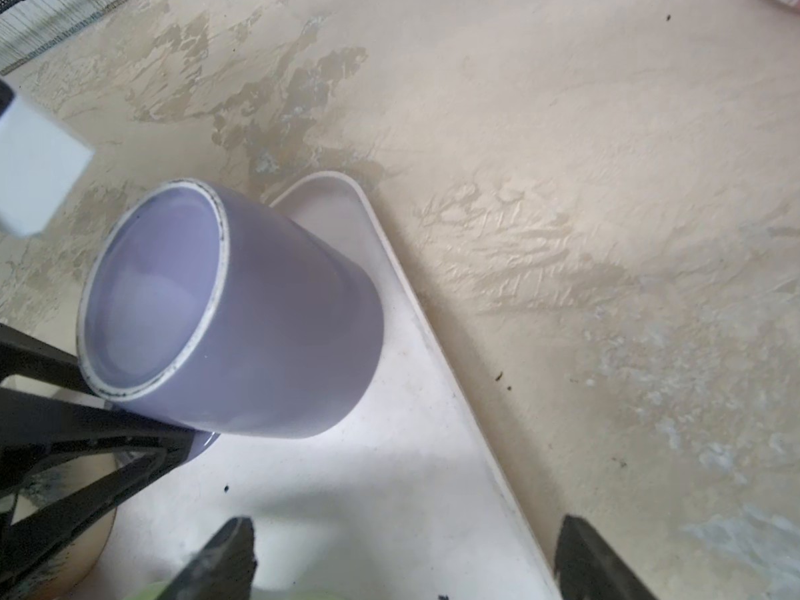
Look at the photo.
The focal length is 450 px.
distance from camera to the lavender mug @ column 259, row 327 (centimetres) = 15
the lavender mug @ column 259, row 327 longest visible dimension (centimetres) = 11
